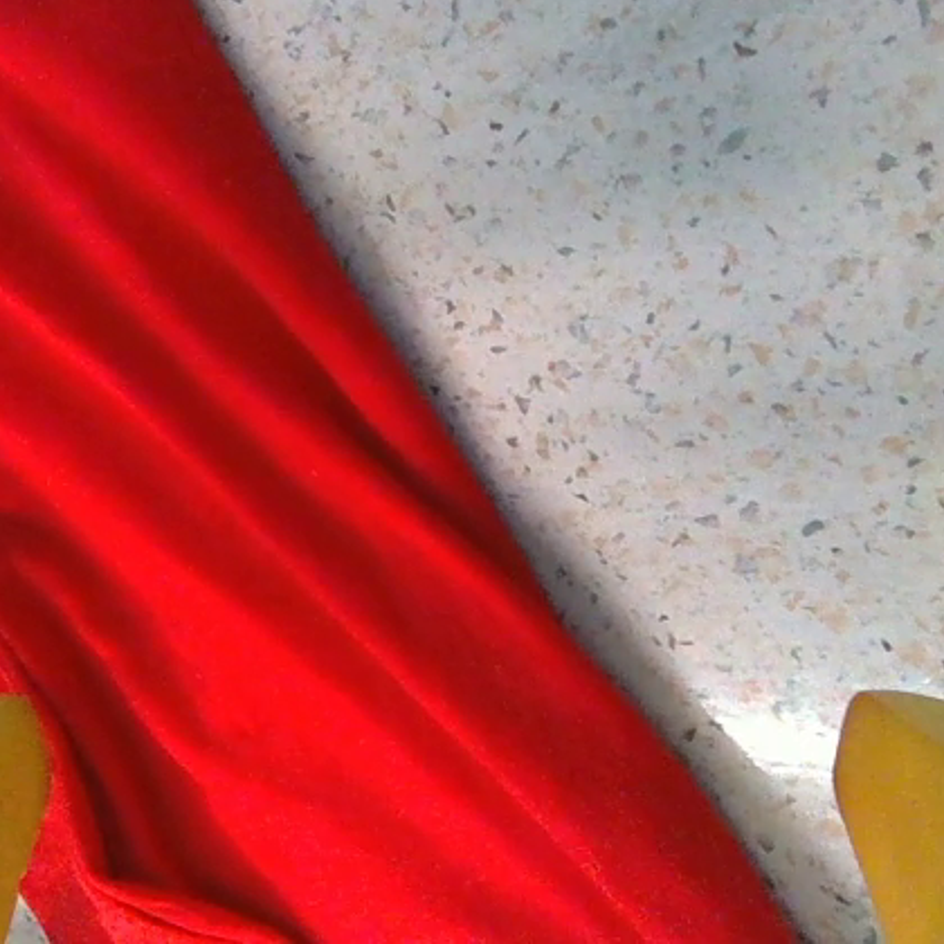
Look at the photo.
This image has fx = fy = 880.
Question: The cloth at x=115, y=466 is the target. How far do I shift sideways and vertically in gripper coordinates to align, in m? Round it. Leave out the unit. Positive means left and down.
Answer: 0.07, 0.03

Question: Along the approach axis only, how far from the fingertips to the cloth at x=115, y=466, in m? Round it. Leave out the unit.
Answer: 0.11

